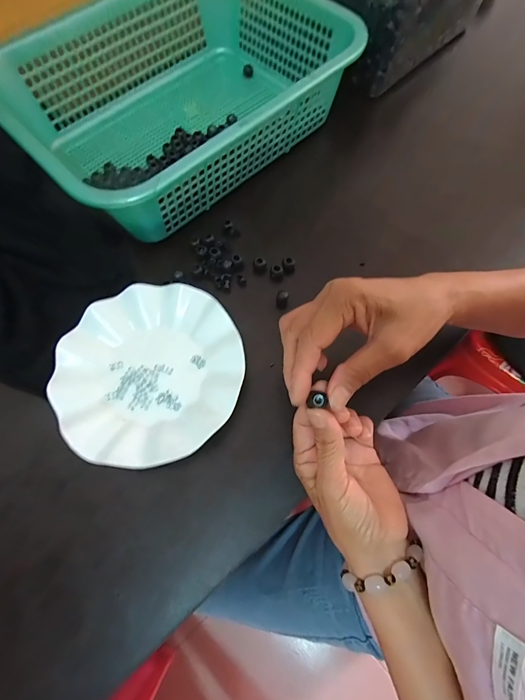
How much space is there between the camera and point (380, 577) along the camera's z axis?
0.228m

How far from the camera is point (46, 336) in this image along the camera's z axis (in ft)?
1.138

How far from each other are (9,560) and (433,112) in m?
0.766

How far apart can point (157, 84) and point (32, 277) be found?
36.0 cm

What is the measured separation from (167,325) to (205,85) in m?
0.396

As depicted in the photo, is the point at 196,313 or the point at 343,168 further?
the point at 343,168

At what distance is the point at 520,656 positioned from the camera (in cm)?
14.7

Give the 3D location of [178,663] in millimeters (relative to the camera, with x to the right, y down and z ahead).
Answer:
(-224, 837, 868)

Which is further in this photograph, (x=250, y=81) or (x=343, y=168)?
(x=250, y=81)

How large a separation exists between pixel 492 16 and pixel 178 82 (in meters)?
0.555

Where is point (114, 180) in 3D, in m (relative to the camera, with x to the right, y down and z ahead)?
(-0.182, -0.208, 0.431)

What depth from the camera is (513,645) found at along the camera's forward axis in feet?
0.493

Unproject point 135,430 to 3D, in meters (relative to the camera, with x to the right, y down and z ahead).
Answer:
(-0.123, 0.079, 0.329)

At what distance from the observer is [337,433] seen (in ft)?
0.774

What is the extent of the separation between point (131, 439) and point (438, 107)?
0.634m

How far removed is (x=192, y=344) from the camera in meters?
0.364

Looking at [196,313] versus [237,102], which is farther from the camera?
[237,102]

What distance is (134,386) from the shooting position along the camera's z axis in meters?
0.349

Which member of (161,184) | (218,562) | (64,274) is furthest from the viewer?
(64,274)

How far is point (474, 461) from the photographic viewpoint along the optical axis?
218mm

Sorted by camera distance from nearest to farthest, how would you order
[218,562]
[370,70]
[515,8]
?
[218,562] → [370,70] → [515,8]

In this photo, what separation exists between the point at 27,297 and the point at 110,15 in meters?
0.380

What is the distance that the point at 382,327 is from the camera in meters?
0.232
